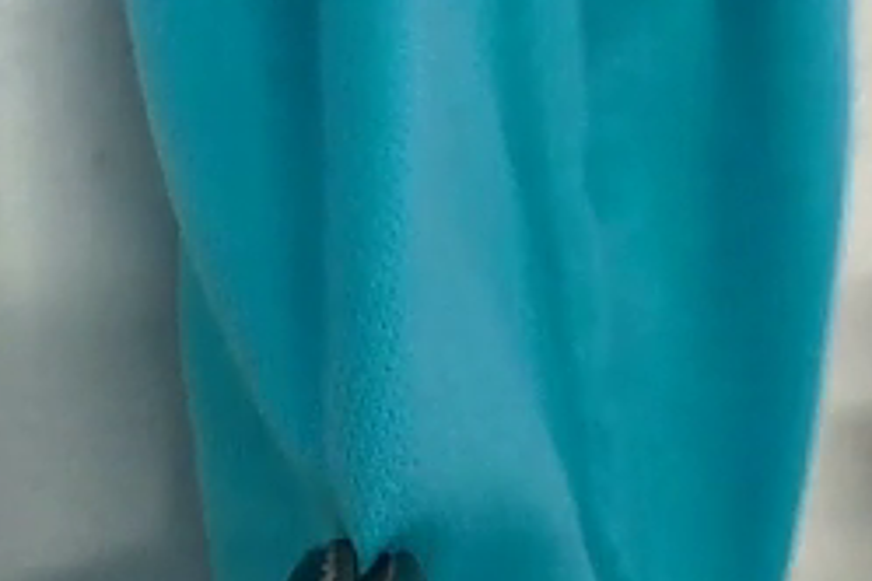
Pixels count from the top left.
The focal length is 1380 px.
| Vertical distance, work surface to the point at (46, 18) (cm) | 0.0 |
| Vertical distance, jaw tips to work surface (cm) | 5.8 |
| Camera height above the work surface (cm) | 18.0 |
